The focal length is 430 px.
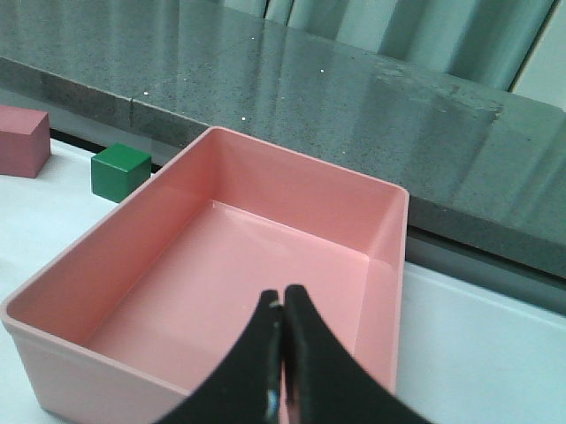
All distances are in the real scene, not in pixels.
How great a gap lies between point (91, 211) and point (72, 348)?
272mm

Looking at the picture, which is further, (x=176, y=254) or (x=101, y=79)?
(x=101, y=79)

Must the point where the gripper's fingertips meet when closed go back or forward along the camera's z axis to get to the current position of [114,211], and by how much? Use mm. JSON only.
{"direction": "forward", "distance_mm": 224}

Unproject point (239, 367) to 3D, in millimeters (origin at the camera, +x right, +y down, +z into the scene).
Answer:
(-8, 29, 77)

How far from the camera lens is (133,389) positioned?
0.249 m

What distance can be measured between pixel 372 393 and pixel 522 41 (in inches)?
40.48

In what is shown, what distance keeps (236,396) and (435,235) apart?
1.588 feet

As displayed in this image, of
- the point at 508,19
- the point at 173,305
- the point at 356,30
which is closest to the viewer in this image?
the point at 173,305

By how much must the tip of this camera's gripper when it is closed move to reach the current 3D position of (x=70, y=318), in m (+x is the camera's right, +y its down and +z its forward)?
(-0.159, 0.053, 0.204)

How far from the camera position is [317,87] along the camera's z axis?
2.403ft

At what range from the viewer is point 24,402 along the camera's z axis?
30.4 centimetres

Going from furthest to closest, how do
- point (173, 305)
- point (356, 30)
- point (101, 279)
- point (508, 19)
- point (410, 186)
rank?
point (356, 30), point (508, 19), point (410, 186), point (173, 305), point (101, 279)

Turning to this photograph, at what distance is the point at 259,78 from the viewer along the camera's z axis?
70.6cm

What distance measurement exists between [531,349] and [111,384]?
0.415 m

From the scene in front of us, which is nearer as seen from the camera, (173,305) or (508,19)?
(173,305)

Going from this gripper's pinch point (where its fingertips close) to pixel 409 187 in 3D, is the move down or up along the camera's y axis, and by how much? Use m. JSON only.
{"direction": "up", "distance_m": 0.049}

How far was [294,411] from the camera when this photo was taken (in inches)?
3.17

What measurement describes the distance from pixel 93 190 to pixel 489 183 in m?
0.486

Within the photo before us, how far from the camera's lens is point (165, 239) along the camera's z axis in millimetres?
448

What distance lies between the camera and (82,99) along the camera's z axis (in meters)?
0.537

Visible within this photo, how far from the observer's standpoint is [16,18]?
683 mm

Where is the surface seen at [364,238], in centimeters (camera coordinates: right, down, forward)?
(9.3, 4.2, 51.1)

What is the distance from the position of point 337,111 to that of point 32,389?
0.514 m

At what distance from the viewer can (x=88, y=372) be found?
254 mm

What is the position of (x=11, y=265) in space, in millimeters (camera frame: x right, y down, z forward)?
(-254, 58, 404)

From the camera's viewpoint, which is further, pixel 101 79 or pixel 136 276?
pixel 101 79

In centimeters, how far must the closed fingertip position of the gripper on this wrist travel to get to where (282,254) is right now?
37.2
